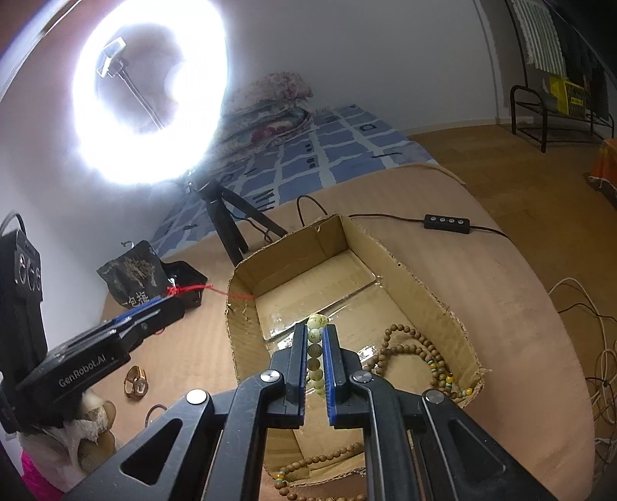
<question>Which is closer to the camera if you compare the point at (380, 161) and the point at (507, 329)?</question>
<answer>The point at (507, 329)</answer>
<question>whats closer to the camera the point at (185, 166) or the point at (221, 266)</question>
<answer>The point at (185, 166)</answer>
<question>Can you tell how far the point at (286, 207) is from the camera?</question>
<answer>48.7 cm</answer>
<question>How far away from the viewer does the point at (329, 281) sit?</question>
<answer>30.5 cm</answer>
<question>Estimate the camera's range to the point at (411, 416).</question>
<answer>6.1 cm</answer>
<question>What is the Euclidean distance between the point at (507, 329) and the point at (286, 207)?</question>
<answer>44.4 cm</answer>
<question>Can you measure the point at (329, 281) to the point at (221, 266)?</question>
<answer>23.3 cm</answer>
